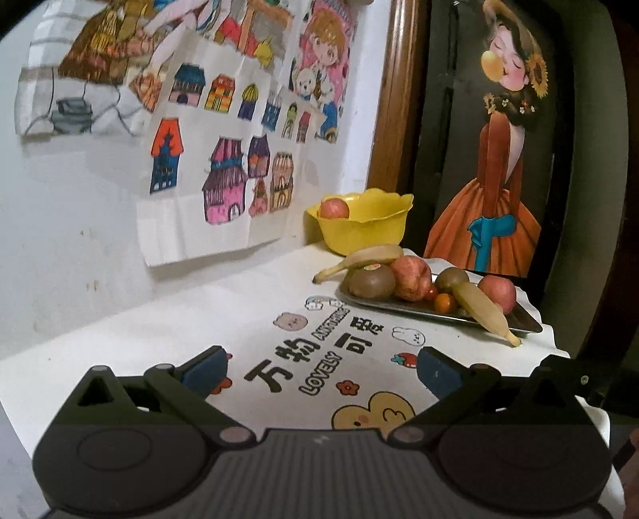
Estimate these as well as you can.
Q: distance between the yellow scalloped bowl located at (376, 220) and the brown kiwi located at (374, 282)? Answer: About 181 millimetres.
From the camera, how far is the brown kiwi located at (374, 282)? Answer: About 371 millimetres.
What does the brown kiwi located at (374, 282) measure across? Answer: About 62 millimetres.
